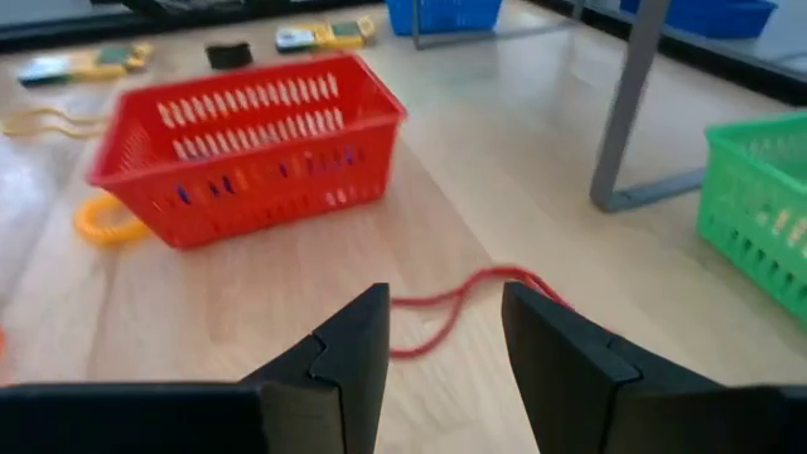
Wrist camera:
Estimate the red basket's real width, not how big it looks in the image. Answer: 5.7 inches
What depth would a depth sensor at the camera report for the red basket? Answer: 7.6 inches
